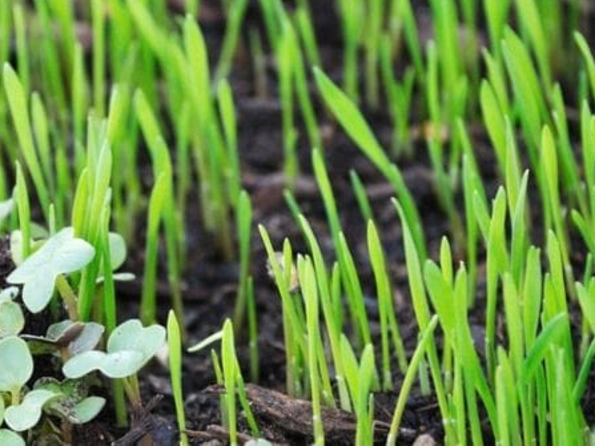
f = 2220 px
viewer distance to the sprout at (120, 352): 35.8 centimetres.
